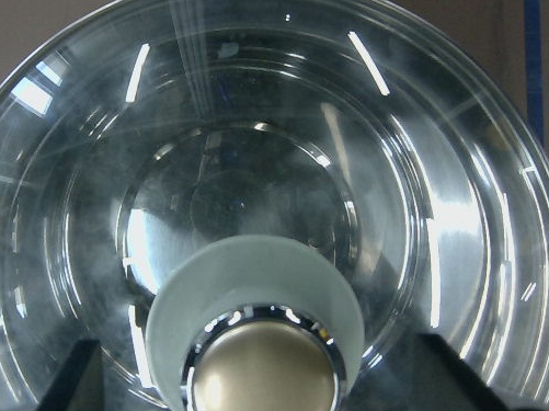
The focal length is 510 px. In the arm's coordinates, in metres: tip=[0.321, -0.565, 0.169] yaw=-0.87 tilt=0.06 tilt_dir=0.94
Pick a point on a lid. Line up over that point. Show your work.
Lid: pixel (405, 174)
Going straight down, the gripper lands at: (253, 348)
Error right in the image ≈ 0.079 m
Error up in the image ≈ 0.047 m
Image right, in the arm's axes = (cos(yaw), sin(yaw)) = (cos(-0.87), sin(-0.87)) = (0.645, -0.764)
Image up, in the arm's axes = (-sin(yaw), cos(yaw)) = (0.764, 0.645)
Move = error right × image right + error up × image up = 0.079 × (0.645, -0.764) + 0.047 × (0.764, 0.645) = (0.087, -0.030) m
New position = tip + move = (0.321, -0.565) + (0.087, -0.030) = (0.408, -0.595) m
Length of the move = √(0.087² + (-0.030)²) = 0.092 m
Lined up before the move (within 0.02 m)? 0.092 ≥ 0.02, so no
